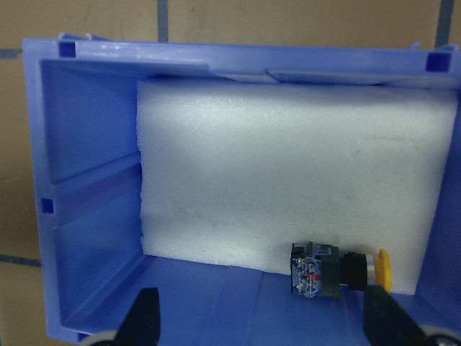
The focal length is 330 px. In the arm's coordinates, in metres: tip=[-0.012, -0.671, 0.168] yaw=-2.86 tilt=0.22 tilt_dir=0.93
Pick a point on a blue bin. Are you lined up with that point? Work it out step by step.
Blue bin: at (82, 81)
Going straight down, the gripper lands at: (274, 202)
Offset right in the image ~ -0.125 m
Offset up in the image ~ 0.103 m
Image right, in the arm's axes = (cos(yaw), sin(yaw)) = (cos(-2.86), sin(-2.86)) = (-0.961, -0.278)
Image up, in the arm's axes = (-sin(yaw), cos(yaw)) = (0.278, -0.961)
Move = offset right * image right + offset up * image up = -0.125 * (-0.961, -0.278) + 0.103 * (0.278, -0.961) = (0.149, -0.064) m
New position = tip + move = (-0.012, -0.671) + (0.149, -0.064) = (0.137, -0.735) m
Distance to move = sqrt(0.149**2 + (-0.064)**2) = 0.162 m
Lined up (within 0.02 m)? 0.162 >= 0.02, so no
